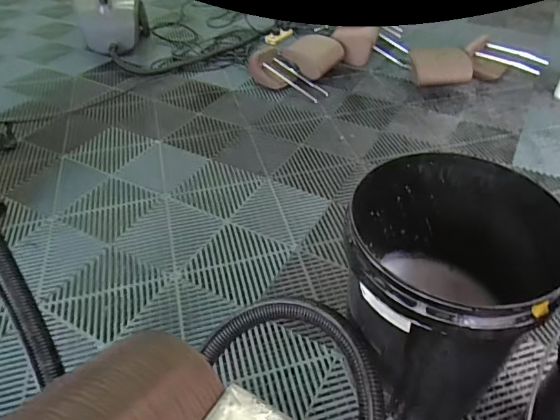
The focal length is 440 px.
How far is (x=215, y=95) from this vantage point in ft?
5.240

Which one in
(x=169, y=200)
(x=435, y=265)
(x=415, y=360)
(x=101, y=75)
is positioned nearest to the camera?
(x=415, y=360)

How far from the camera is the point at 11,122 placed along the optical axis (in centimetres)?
148.1

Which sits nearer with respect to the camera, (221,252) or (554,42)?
(221,252)

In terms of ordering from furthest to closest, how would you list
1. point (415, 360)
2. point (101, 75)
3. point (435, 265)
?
point (101, 75) > point (435, 265) > point (415, 360)

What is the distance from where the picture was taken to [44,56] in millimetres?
1931

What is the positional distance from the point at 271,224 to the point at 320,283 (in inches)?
8.46

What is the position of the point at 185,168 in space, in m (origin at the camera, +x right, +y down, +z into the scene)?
(-0.270, -0.117, 1.272)

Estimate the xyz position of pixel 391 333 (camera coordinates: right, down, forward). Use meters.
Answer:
(0.156, 0.171, 0.606)

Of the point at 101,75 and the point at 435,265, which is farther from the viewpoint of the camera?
the point at 101,75

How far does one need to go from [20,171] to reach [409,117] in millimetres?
1197

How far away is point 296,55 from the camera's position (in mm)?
1647

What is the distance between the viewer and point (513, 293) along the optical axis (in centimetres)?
72.1

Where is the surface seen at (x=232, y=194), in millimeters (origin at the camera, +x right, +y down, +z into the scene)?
(-126, -42, 1189)

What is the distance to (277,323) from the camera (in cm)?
88.2

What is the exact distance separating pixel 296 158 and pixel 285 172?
7.2 cm

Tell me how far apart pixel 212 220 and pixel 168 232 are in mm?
111

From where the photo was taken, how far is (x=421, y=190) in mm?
737

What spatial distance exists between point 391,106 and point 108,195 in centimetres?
95.1

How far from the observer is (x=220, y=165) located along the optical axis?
1.282m

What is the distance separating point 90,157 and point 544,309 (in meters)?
1.233

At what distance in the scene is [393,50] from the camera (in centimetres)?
180.2

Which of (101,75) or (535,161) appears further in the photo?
(101,75)
